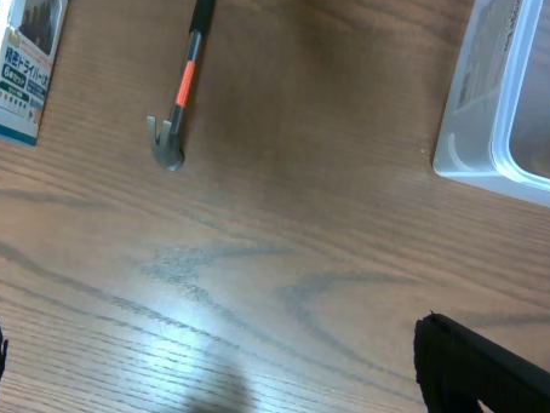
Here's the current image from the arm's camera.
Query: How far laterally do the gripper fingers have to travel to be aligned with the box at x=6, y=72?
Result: 13.8 cm to the left
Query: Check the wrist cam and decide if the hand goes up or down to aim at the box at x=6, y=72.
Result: up
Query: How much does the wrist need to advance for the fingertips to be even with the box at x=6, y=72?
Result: ~19.0 cm
